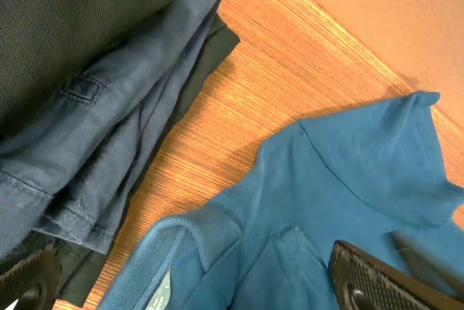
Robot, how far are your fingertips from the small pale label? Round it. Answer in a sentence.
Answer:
The distance separating the small pale label from the fingertips is 16 cm.
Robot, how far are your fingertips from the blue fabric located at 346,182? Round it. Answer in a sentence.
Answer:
The distance separating the blue fabric located at 346,182 from the fingertips is 28 cm.
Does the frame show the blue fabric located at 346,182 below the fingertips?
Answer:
No.
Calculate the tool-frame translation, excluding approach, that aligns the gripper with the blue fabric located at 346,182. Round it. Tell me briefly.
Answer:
It's 17 cm right and 9 cm down.
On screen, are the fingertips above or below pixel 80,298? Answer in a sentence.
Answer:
The fingertips appear above pixel 80,298 in the frame.
